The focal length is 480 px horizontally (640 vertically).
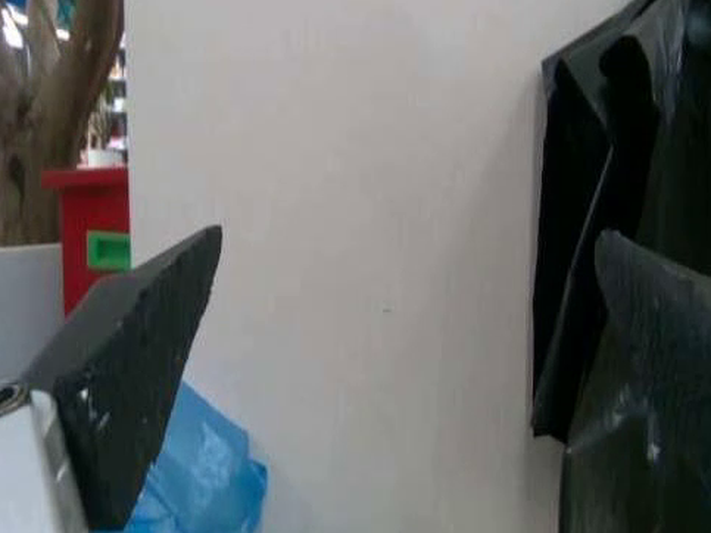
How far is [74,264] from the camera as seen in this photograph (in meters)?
0.67

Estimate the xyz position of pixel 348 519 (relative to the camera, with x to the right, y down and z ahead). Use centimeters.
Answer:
(-0.8, 21.4, 55.0)

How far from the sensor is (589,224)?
420mm

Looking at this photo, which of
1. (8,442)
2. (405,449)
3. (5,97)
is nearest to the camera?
(8,442)

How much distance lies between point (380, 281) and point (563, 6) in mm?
275

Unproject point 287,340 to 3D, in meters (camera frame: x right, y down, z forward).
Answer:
(-0.073, 0.060, 0.522)

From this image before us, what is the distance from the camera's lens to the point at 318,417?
534 mm

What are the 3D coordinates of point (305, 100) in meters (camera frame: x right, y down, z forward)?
(-0.050, -0.126, 0.483)

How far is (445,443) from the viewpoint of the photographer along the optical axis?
0.53m

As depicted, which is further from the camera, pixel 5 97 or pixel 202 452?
pixel 5 97

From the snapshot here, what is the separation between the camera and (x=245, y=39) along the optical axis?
476 millimetres

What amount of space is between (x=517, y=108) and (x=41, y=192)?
0.79 meters

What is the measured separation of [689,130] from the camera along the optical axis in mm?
430

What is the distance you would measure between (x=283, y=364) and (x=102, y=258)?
31.7cm

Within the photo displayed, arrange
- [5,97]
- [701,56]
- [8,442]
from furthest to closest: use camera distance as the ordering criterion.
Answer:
[5,97] → [701,56] → [8,442]

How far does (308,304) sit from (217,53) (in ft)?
0.70

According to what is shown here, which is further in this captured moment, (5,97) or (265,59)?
(5,97)

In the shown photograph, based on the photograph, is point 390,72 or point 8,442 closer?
point 8,442

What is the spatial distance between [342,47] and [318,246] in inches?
6.04

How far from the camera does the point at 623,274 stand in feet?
0.35

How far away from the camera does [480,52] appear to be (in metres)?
0.47

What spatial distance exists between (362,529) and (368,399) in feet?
0.38

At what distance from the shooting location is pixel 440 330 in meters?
0.51
